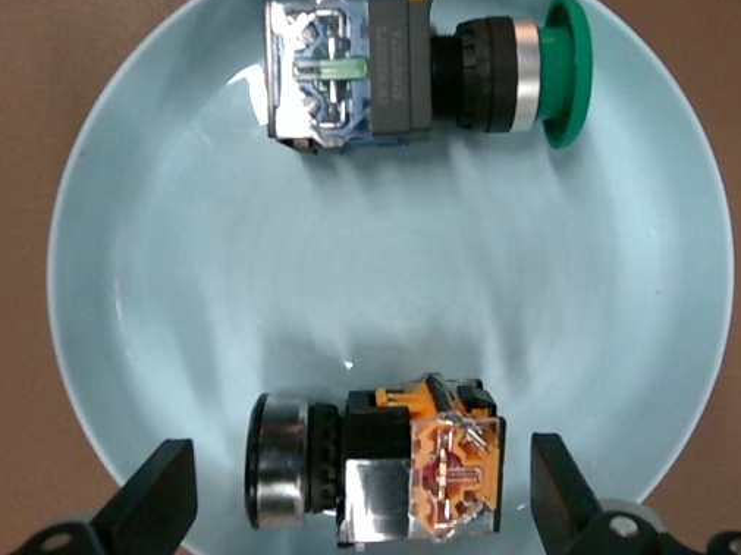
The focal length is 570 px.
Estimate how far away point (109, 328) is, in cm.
16.1
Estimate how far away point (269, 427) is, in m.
0.14
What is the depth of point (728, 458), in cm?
18.4
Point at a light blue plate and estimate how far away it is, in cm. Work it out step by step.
Location: (226, 266)
Endpoints: (49, 256), (731, 256)
Span in the image = 731 - 49 = 682 px
True span ≈ 18.3 cm
Depth = focal length × true span / span in the image = 570 × 18.3 / 682 = 15.3 cm
